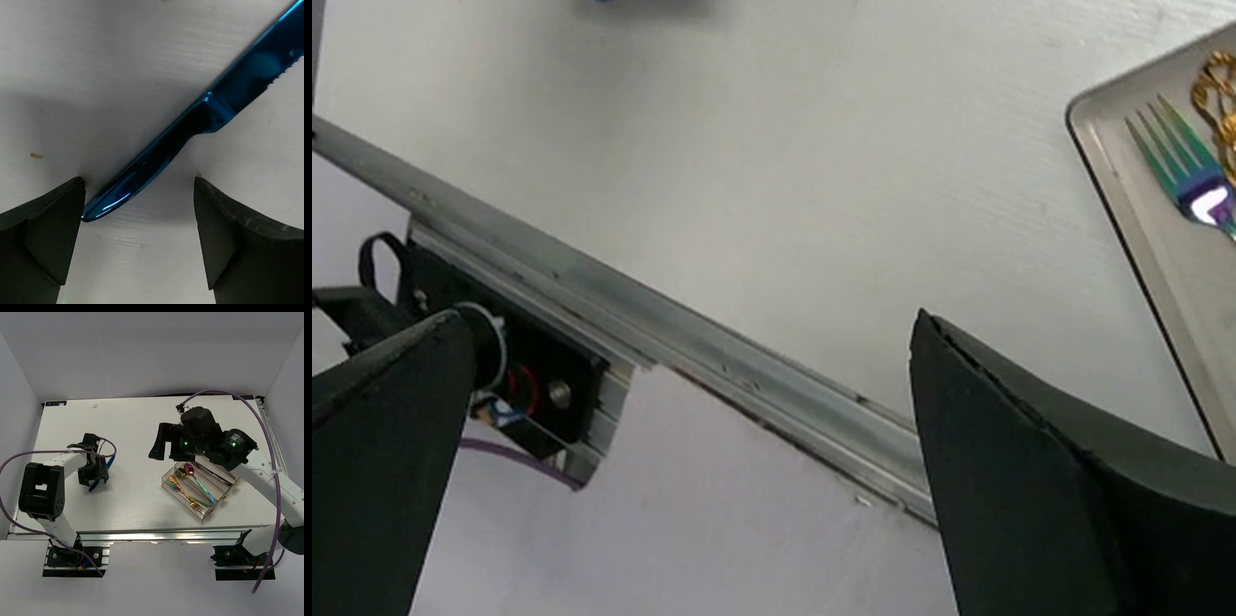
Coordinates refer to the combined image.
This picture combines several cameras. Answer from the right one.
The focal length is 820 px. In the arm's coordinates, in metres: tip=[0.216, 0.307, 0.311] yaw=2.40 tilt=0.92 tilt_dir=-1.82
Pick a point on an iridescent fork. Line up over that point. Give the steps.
Iridescent fork: at (1193, 179)
Where the gripper would land: (1033, 224)
Gap right in the picture ≈ 0.068 m
Gap up in the picture ≈ 0.023 m
Picture right, in the arm's axes = (cos(yaw), sin(yaw)) = (cos(2.40), sin(2.40)) = (-0.737, 0.675)
Picture up, in the arm's axes = (-sin(yaw), cos(yaw)) = (-0.675, -0.737)
Move = gap right × picture right + gap up × picture up = 0.068 × (-0.737, 0.675) + 0.023 × (-0.675, -0.737) = (-0.066, 0.029) m
Goal = tip + move = (0.216, 0.307) + (-0.066, 0.029) = (0.150, 0.336) m
Distance to move = √((-0.066)² + 0.029²) = 0.072 m
Lined up before the move (within 0.02 m)? 0.072 ≥ 0.02, so no
